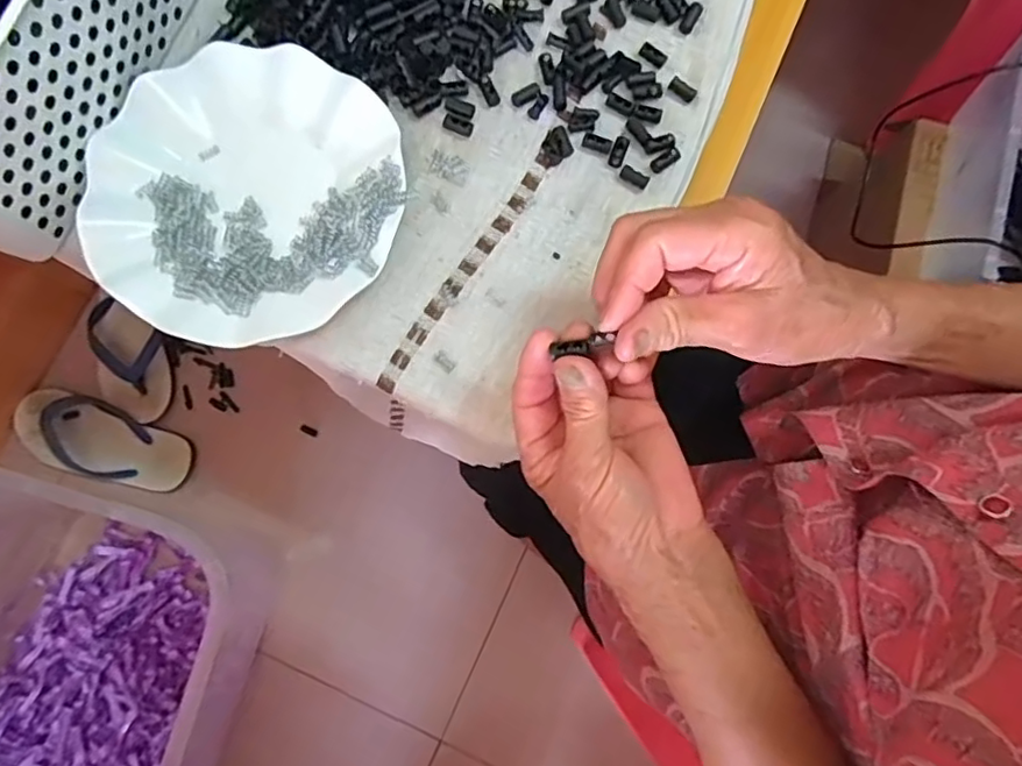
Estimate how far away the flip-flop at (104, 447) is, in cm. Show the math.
Edges: (13, 418), (194, 461)
Actual size ~ 24.7 cm
Size in the image = sqrt((194 - 13)**2 + (461 - 418)**2) = 186 px
Focal length ~ 650 px
Distance from the camera = focal length * actual size / size in the image = 650 * 24.7 / 186 = 86.3 cm
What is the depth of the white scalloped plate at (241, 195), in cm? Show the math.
Edges: (78, 206), (405, 206)
Actual size ~ 19.8 cm
Size in the image = 405 - 78 = 327 px
Distance from the camera = focal length * actual size / size in the image = 650 * 19.8 / 327 = 39.4 cm
